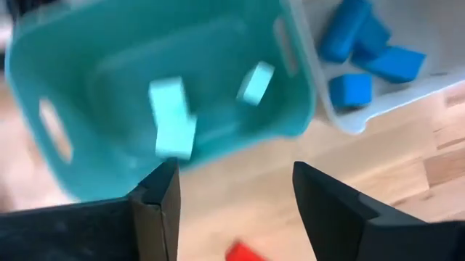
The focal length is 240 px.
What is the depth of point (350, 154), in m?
0.278
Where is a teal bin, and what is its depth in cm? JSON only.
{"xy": [96, 47], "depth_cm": 21.4}
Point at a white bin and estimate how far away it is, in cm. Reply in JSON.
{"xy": [423, 22], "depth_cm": 26.5}
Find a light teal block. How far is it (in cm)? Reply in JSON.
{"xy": [175, 131], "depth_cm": 19.3}
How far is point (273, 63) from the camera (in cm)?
23.3
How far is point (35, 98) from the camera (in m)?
0.176
